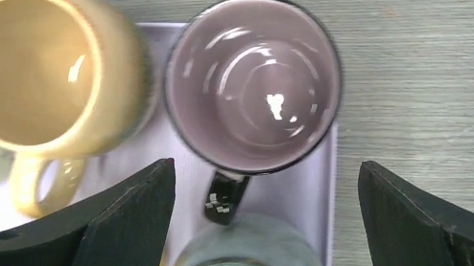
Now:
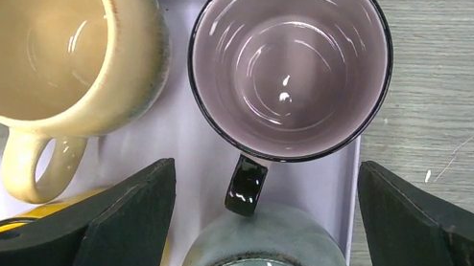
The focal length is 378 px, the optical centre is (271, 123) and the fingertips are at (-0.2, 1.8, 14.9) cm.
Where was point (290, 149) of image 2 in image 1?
[261, 163]
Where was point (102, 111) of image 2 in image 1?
[94, 134]
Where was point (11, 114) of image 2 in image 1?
[17, 140]
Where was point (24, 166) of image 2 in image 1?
[29, 185]
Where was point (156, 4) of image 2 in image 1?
[141, 38]
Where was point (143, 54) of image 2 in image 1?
[128, 83]
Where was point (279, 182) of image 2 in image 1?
[263, 194]
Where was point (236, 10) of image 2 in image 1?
[208, 41]
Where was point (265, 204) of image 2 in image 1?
[244, 214]
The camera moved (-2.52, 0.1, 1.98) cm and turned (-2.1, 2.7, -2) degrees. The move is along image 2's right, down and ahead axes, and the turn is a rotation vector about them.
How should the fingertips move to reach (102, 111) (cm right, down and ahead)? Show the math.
Same point in image 1: (94, 134)
Lens distortion: small
Corrected for the turn = (94, 134) rotated by (2.1, -2.7, 2) degrees = (72, 114)
Disparity in x = 72 - 102 = -30 px
Pixels from centre = 72 - 271 = -199 px
Depth = (focal length · move right - pixels from centre · move ahead) / disparity = (378 · (-2.52) - (-199) · 1.98) / (-30) = (-952.56 - (-394.02)) / (-30) = -558.54 / (-30) = 18.6 cm
Right of the camera = (x - centre x) · depth / focal length = (102 - 271) · 18.6 / 378 = -8.3 cm
Down from the camera = (y - centre y) · depth / focal length = (111 - 123) · 18.6 / 378 = -0.6 cm
From the fingertips = (right, down, depth) - fingertips = (-8.3, -0.6, 18.6) - (-0.2, 1.8, 14.9) = (-8.1, -2.4, 3.7) cm
Would the fingertips close on that exact spot? no
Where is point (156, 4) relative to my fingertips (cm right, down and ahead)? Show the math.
Same point in image 1: (141, 38)
Lens distortion: small
Corrected for the turn = (141, 38) rotated by (2.1, -2.7, 2) degrees = (123, 17)
Disparity in x = 123 - 156 = -33 px
Pixels from centre = 123 - 271 = -148 px
Depth = (focal length · move right - pixels from centre · move ahead) / disparity = (378 · (-2.52) - (-148) · 1.98) / (-33) = (-952.56 - (-293.04)) / (-33) = -659.52 / (-33) = 20.0 cm
Right of the camera = (x - centre x) · depth / focal length = (156 - 271) · 20.0 / 378 = -6.1 cm
Down from the camera = (y - centre y) · depth / focal length = (4 - 123) · 20.0 / 378 = -6.3 cm
From the fingertips = (right, down, depth) - fingertips = (-6.1, -6.3, 20.0) - (-0.2, 1.8, 14.9) = (-5.9, -8.1, 5.1) cm
Would the fingertips close on that exact spot? no
